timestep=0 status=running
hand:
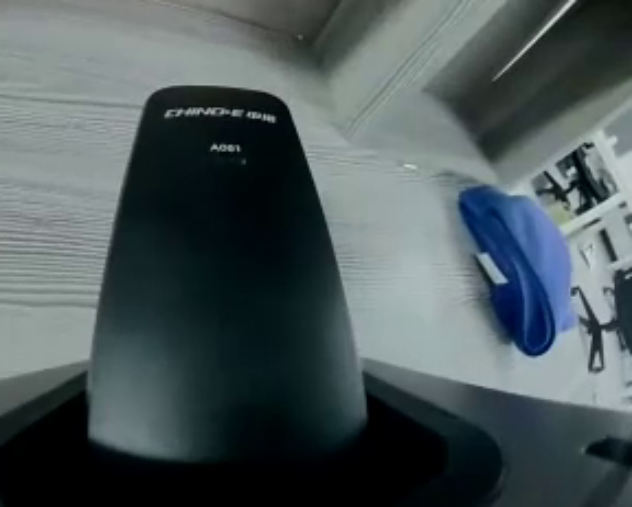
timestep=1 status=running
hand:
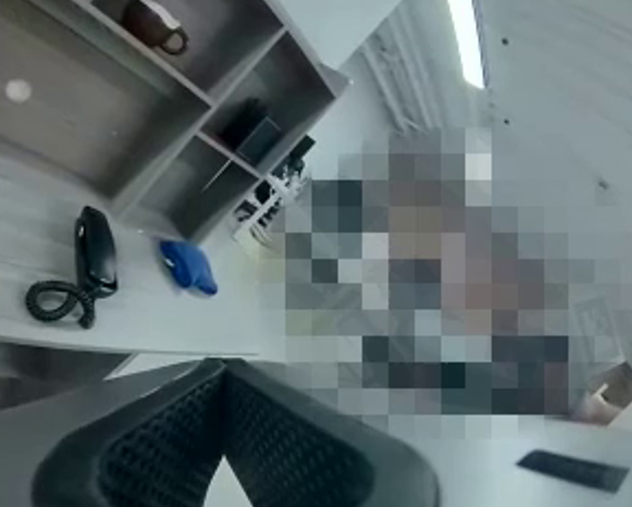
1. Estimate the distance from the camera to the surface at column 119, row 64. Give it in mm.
About 510 millimetres from the camera.
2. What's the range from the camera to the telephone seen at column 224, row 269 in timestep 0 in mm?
It's roughly 79 millimetres from the lens.
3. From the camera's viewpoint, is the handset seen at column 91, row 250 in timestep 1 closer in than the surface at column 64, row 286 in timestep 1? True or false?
False.
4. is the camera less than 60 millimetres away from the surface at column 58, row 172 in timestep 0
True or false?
False.
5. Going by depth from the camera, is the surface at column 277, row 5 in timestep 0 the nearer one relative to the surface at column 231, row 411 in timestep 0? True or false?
False.
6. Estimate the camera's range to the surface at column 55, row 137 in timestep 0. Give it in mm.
The surface at column 55, row 137 in timestep 0 sits about 117 millimetres away.
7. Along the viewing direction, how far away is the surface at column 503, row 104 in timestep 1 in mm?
Roughly 3060 millimetres from the viewpoint.
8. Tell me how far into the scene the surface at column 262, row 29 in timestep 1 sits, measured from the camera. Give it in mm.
Roughly 573 millimetres from the viewpoint.
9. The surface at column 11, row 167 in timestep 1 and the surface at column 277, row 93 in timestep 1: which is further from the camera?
The surface at column 277, row 93 in timestep 1 sits farther back.
